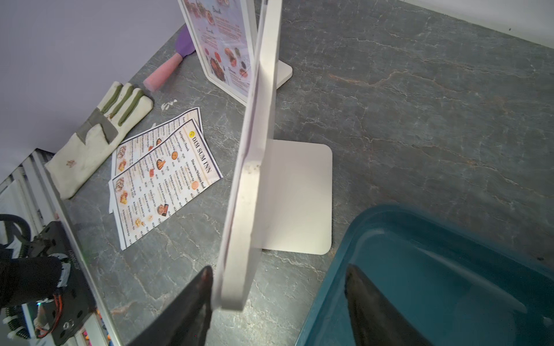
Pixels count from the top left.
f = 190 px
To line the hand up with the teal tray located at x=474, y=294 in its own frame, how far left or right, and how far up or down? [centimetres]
Right: 21.1 centimeters, then down: 12.0 centimeters
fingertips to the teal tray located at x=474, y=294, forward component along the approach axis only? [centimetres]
6.9 centimeters
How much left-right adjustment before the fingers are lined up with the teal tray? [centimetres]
Right: 21.1 centimeters
